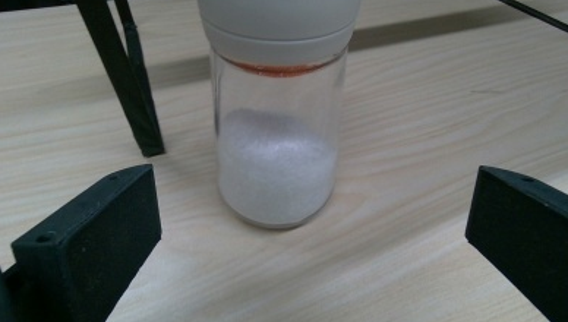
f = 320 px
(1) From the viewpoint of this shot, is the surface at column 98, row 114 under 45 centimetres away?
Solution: yes
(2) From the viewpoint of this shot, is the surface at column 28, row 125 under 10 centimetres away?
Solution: no
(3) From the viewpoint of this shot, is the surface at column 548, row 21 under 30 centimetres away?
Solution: no
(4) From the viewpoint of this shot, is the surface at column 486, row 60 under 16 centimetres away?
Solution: no
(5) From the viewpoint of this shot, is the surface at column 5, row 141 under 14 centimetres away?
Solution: no
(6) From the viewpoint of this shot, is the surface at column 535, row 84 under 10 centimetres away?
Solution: no
